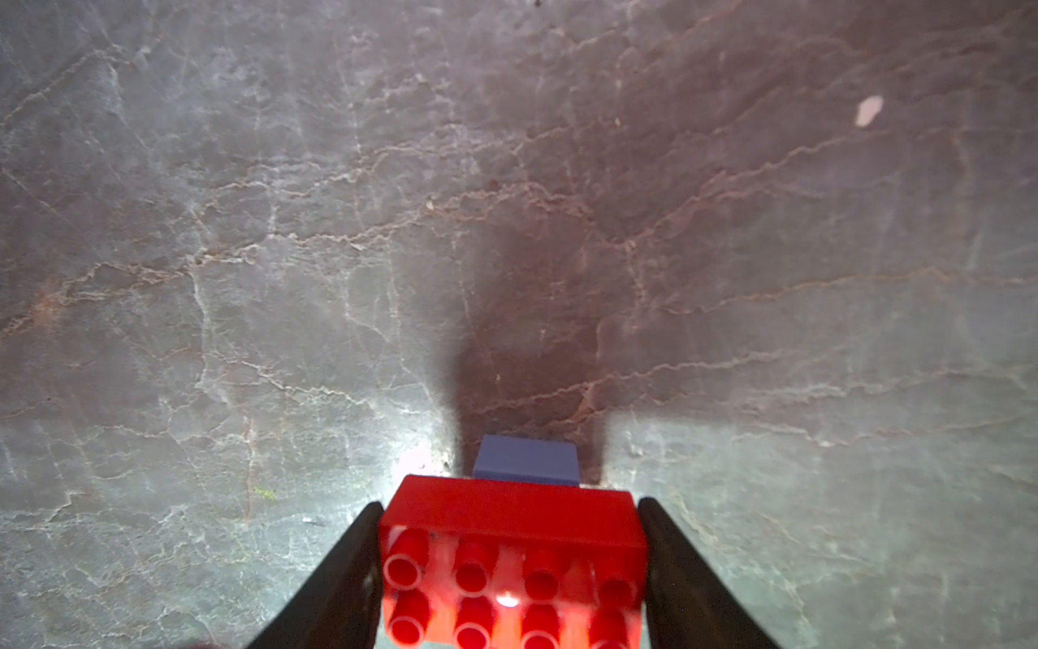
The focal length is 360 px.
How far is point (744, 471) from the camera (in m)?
0.120
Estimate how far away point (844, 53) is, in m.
0.096
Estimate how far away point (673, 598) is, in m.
0.073
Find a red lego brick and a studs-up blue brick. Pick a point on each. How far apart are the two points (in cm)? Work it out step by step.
Red lego brick: at (513, 564), depth ≈ 8.3 cm
Studs-up blue brick: at (517, 461), depth ≈ 11.1 cm
Gap across the image ≈ 1.2 cm
Depth gap = 11.1 - 8.3 = 2.8 cm
Distance = √(gap across the image² + depth gap²) = √(1.2² + 2.8²) = 3.0 cm
